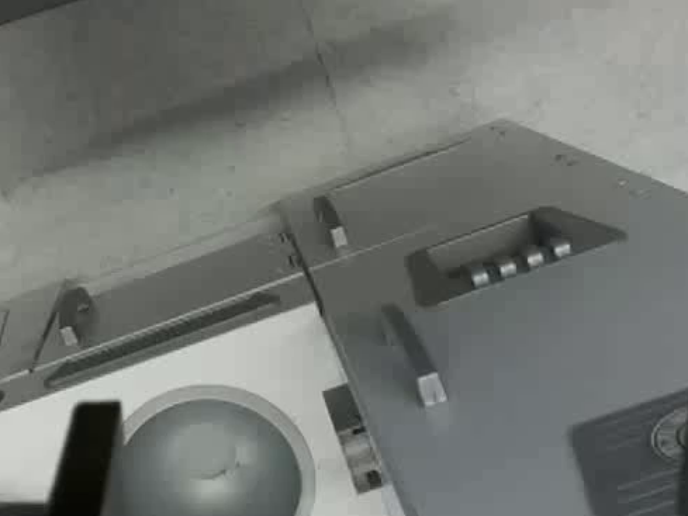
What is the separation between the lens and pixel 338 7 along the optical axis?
1153 millimetres

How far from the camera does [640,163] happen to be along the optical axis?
1.240 m

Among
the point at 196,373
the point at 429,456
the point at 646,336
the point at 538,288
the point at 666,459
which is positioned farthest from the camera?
the point at 196,373

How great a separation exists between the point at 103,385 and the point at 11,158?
1.602 ft

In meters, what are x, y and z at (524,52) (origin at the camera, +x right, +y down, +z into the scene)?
(0.195, -0.226, 1.191)

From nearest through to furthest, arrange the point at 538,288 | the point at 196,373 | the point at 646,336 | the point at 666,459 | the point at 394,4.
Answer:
the point at 666,459, the point at 646,336, the point at 538,288, the point at 196,373, the point at 394,4

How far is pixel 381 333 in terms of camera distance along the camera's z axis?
66.3cm

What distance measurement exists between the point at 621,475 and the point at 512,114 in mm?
819

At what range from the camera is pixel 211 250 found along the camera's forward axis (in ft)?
3.505

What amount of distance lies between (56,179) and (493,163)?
49.7 centimetres

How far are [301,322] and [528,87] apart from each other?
559mm

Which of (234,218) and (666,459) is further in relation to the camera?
(234,218)

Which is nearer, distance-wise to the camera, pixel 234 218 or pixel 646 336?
pixel 646 336

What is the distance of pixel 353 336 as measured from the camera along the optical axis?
0.677 meters

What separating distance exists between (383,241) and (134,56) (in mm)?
440

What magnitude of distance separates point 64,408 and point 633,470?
451mm

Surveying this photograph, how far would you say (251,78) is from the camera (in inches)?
45.58

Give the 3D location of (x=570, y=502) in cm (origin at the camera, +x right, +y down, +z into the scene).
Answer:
(9.0, 9.9, 42.5)

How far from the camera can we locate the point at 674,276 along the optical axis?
1.977 ft

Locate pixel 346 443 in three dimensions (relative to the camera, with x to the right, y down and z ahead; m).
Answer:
(0.001, 0.117, 0.646)

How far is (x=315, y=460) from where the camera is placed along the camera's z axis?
2.545ft

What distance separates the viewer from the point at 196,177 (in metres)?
1.175

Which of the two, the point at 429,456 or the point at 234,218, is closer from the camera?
the point at 429,456
